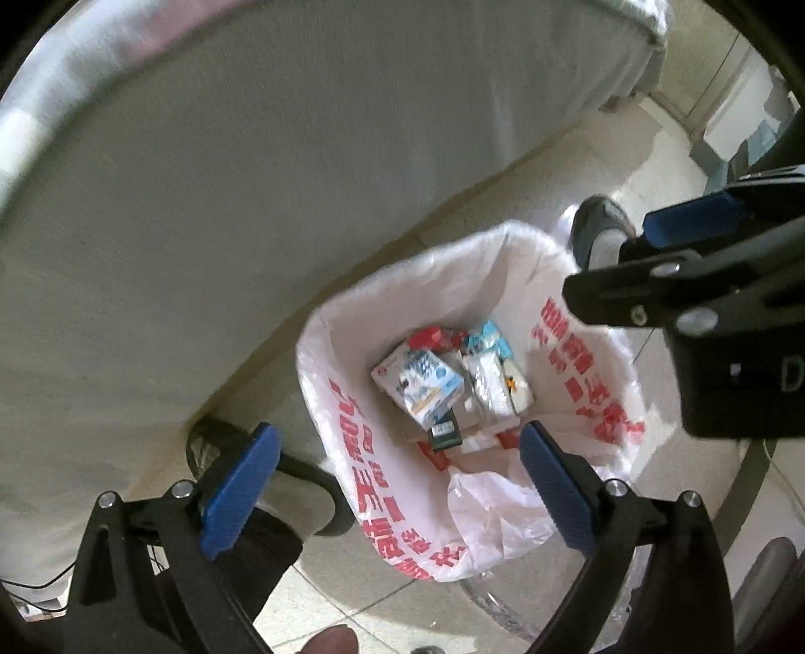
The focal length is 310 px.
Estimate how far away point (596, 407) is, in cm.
22.6
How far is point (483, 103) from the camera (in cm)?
16.2
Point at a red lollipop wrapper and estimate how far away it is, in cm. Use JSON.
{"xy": [433, 337], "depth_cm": 31.7}
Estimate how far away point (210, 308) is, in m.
0.15
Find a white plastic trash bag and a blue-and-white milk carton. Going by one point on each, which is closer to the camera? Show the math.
White plastic trash bag: at (347, 418), depth ≈ 22.7 cm
Blue-and-white milk carton: at (418, 385), depth ≈ 31.9 cm
Depths: 22.7 < 31.9
Closer to the camera: white plastic trash bag
